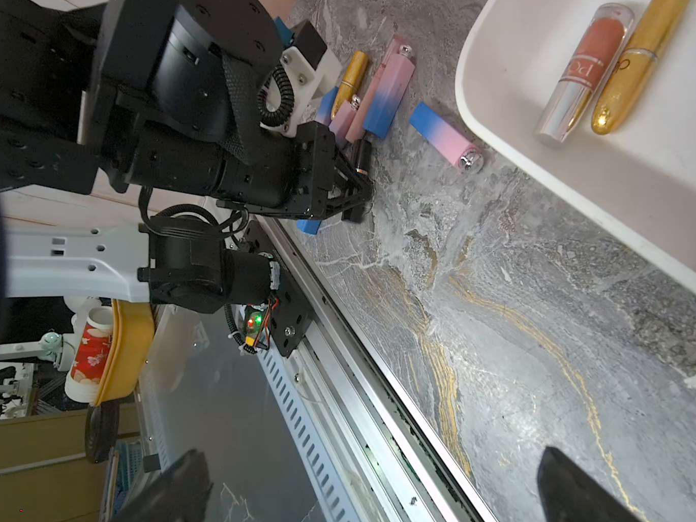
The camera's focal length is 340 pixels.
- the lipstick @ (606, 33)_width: 22 millimeters.
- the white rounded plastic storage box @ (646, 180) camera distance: 197 millimeters.
